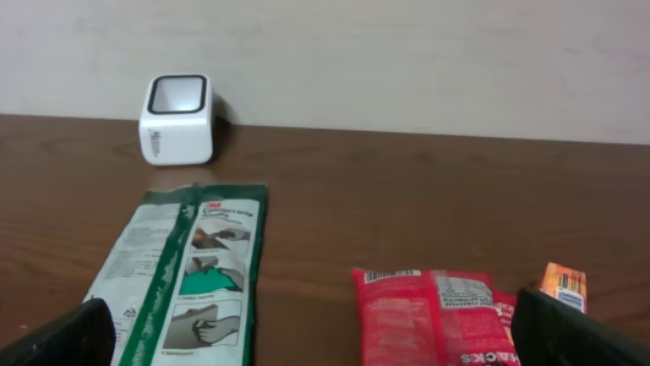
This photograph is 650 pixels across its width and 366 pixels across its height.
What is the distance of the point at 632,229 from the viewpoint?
41.8cm

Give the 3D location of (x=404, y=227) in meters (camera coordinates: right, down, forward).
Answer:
(0.080, 0.045, 0.408)

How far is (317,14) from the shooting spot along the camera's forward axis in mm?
522

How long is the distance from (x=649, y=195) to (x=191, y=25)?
0.612m

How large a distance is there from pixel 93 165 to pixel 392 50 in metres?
0.422

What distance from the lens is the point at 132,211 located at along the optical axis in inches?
16.34

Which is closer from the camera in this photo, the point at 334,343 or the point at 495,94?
the point at 334,343

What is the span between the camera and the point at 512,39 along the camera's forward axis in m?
0.526

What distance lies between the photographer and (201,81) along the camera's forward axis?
52.1 cm

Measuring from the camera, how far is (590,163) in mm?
541

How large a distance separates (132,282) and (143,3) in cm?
40.6

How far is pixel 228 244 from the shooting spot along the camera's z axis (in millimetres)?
350

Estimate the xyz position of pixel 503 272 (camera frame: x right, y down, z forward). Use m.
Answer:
(0.157, 0.079, 0.357)

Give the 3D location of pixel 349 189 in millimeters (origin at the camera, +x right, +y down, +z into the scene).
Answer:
(28, 7, 467)

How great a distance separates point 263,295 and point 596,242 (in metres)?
0.326

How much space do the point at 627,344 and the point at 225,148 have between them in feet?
1.707

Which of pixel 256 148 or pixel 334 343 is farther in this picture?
pixel 256 148

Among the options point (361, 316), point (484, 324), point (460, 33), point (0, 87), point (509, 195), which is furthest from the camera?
point (0, 87)

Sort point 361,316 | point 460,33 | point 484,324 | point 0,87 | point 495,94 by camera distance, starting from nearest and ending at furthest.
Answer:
1. point 484,324
2. point 361,316
3. point 460,33
4. point 495,94
5. point 0,87

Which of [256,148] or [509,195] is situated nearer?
[509,195]

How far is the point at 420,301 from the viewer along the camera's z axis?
279 millimetres

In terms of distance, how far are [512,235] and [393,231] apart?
0.118 metres

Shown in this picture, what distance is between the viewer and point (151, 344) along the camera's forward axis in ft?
0.862
